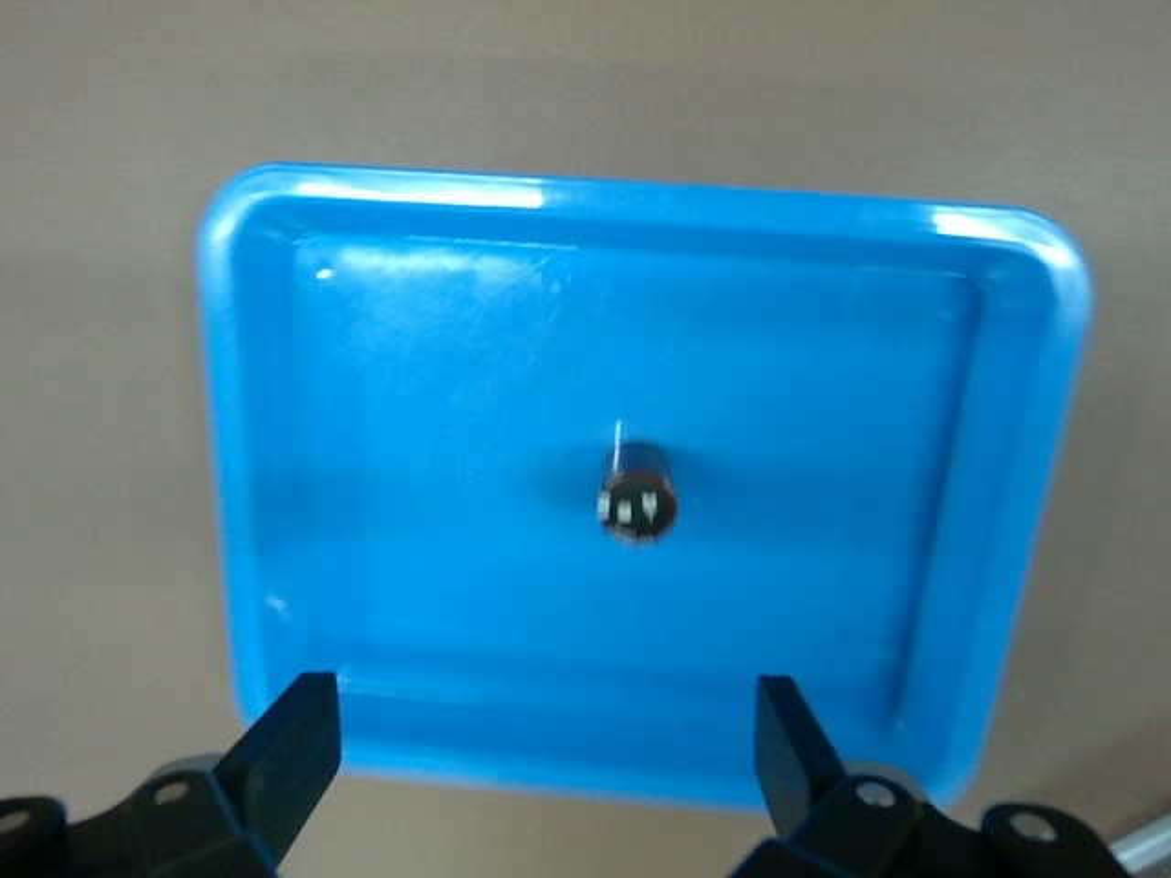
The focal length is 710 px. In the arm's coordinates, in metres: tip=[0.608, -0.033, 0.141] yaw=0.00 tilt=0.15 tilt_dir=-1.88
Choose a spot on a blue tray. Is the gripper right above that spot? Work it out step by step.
Blue tray: at (436, 346)
Spot straight below the gripper: (583, 507)
Gap right in the image ~ -0.060 m
Gap up in the image ~ 0.072 m
Image right, in the arm's axes = (cos(yaw), sin(yaw)) = (cos(0.00), sin(0.00)) = (1.000, 0.000)
Image up, in the arm's axes = (-sin(yaw), cos(yaw)) = (0.000, 1.000)
Move = gap right * image right + gap up * image up = -0.060 * (1.000, 0.000) + 0.072 * (0.000, 1.000) = (-0.060, 0.072) m
New position = tip + move = (0.608, -0.033) + (-0.060, 0.072) = (0.548, 0.039) m
Distance to move = sqrt((-0.060)**2 + 0.072**2) = 0.094 m
Lined up (within 0.02 m)? 0.094 >= 0.02, so no
